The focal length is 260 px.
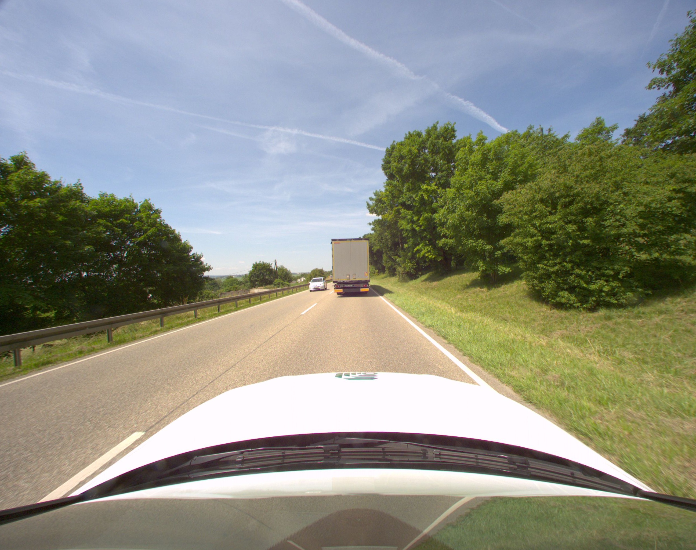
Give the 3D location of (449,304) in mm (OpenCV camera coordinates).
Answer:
(4768, 1513, 12905)

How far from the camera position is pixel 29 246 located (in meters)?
14.8

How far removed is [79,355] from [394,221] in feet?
114

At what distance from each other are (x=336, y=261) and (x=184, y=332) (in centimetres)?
1016

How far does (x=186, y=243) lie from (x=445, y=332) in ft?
84.5

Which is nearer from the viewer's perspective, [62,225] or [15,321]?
[15,321]

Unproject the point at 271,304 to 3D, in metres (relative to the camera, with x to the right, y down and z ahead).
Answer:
(-5.14, 1.92, 16.37)

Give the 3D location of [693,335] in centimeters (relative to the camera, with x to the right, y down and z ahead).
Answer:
(702, 125, 536)

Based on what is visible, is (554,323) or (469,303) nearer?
(554,323)

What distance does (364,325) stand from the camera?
25.8ft

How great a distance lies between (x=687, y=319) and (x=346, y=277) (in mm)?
13872

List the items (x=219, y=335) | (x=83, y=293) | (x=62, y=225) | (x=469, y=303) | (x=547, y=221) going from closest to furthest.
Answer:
(x=219, y=335)
(x=547, y=221)
(x=469, y=303)
(x=62, y=225)
(x=83, y=293)

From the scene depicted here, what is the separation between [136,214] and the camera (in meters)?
20.2

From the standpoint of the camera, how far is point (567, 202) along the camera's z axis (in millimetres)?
8699

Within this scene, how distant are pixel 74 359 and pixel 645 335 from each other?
503 inches

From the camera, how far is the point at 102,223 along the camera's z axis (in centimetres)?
1672

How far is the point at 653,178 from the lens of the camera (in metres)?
7.17

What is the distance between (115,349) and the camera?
658cm

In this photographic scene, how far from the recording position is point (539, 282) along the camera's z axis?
9.94 m

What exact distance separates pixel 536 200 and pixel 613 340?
16.8 feet

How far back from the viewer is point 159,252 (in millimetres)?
20265

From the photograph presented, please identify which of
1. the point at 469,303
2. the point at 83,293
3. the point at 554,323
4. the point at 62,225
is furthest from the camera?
the point at 83,293

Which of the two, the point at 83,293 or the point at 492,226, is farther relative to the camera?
the point at 83,293
